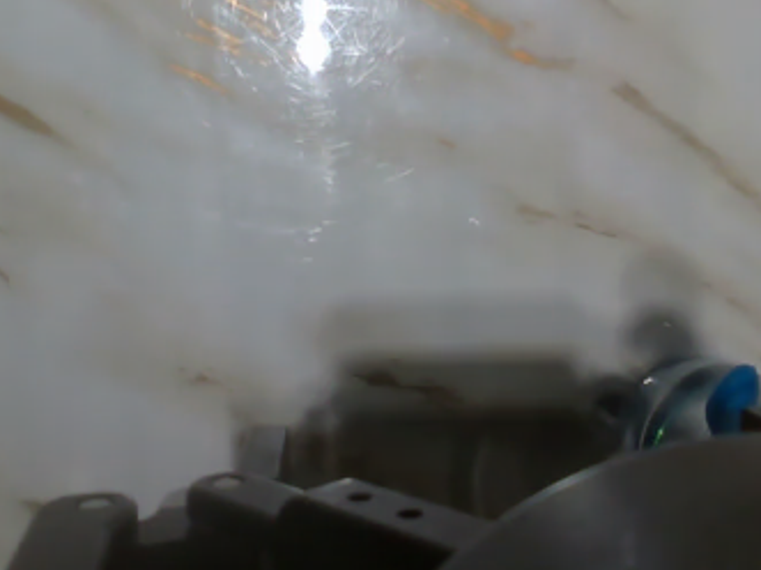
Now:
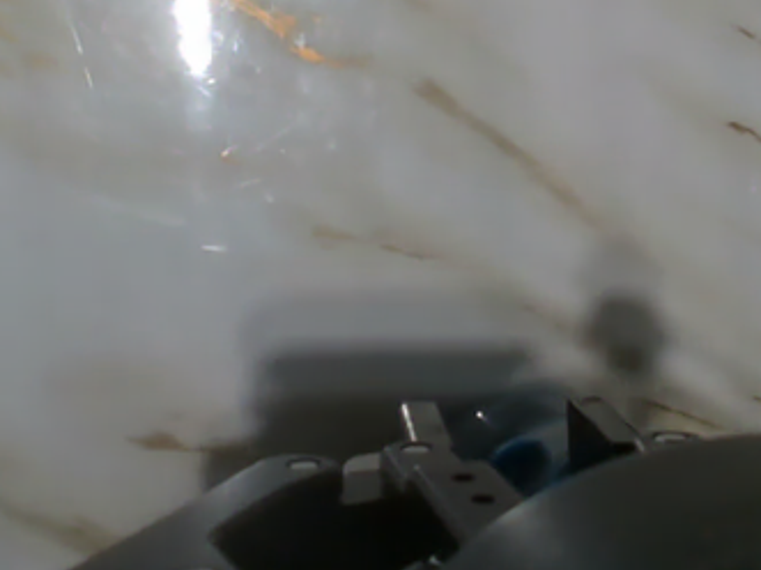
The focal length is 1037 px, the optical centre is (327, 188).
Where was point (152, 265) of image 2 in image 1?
[381, 230]
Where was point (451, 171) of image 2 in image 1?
[641, 162]
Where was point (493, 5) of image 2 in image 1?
[686, 19]
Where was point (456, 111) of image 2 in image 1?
[648, 110]
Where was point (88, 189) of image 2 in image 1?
[331, 164]
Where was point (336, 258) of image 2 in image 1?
[537, 233]
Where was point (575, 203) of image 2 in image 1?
[752, 195]
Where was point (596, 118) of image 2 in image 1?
out of view
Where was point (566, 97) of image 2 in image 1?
[748, 101]
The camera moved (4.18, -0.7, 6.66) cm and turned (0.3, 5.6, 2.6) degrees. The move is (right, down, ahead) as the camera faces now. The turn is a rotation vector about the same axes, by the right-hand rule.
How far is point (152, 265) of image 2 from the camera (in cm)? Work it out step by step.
In image 1: (381, 230)
Lens distortion: small
Without the rotation = (381, 230) rotated by (-0.3, -5.6, -2.6) degrees = (282, 235)
Parallax in x = 282 - 152 = 130 px
Pixels from centre = 282 - 327 = -45 px
Depth = (focal length · move right - pixels from centre · move ahead) / parallax = (1037 · 4.18 - (-45) · 6.66) / 130 = (4334.66 - (-299.7)) / 130 = 4634.36 / 130 = 35.6 cm
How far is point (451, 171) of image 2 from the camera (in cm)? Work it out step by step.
In image 1: (641, 162)
Lens distortion: small
Without the rotation = (641, 162) rotated by (-0.3, -5.6, -2.6) degrees = (532, 156)
Parallax in x = 532 - 451 = 81 px
Pixels from centre = 532 - 327 = 205 px
Depth = (focal length · move right - pixels from centre · move ahead) / parallax = (1037 · 4.18 - 205 · 6.66) / 81 = (4334.66 - 1365.3) / 81 = 2969.36 / 81 = 36.7 cm
